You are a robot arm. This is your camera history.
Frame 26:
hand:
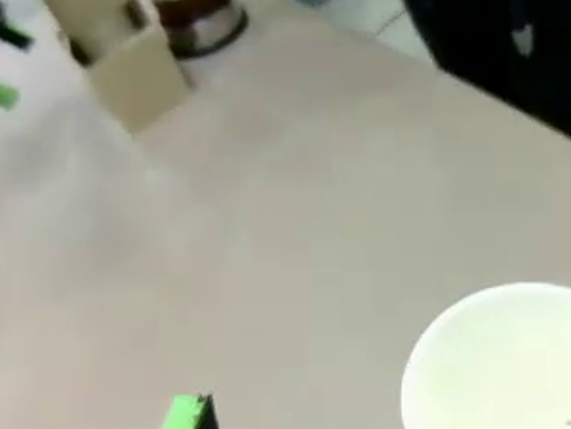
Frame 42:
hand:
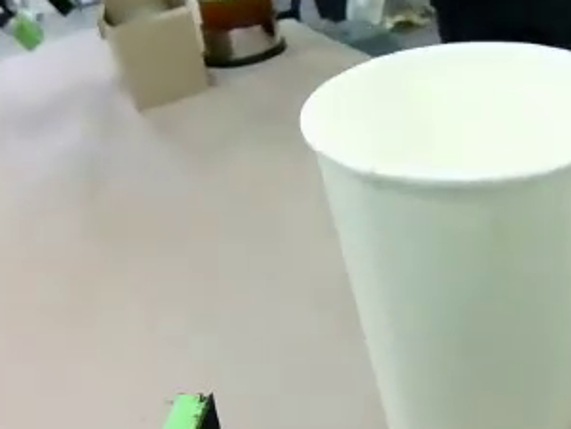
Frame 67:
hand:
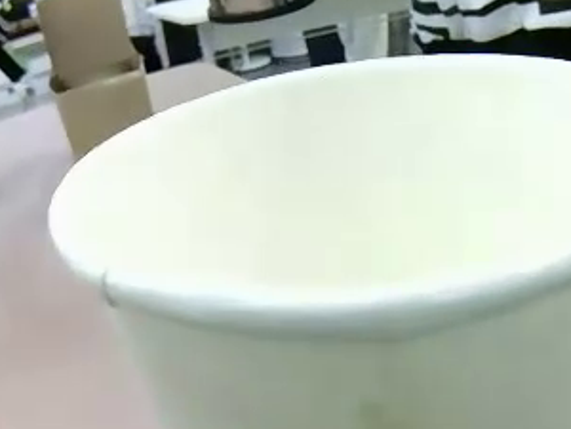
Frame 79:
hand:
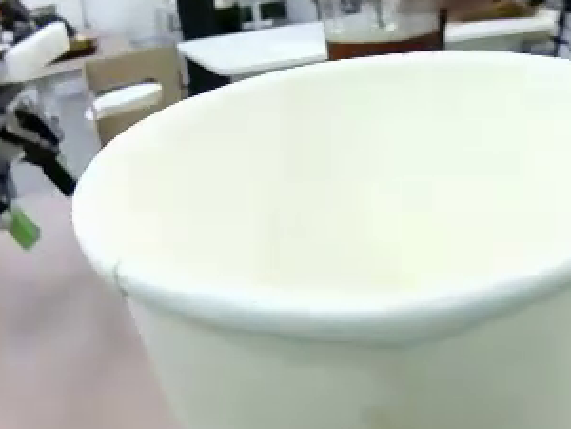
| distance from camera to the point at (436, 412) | 6.3 centimeters. |
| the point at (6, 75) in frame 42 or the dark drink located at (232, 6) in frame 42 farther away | The point at (6, 75) in frame 42. |
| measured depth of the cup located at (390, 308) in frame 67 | 5.6 centimeters. |
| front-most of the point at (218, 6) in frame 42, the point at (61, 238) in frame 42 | The point at (61, 238) in frame 42. |
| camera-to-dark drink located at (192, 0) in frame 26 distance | 72.9 centimeters. |
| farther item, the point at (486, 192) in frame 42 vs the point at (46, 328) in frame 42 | The point at (46, 328) in frame 42. |
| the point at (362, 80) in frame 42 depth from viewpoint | 20.4 centimeters. |
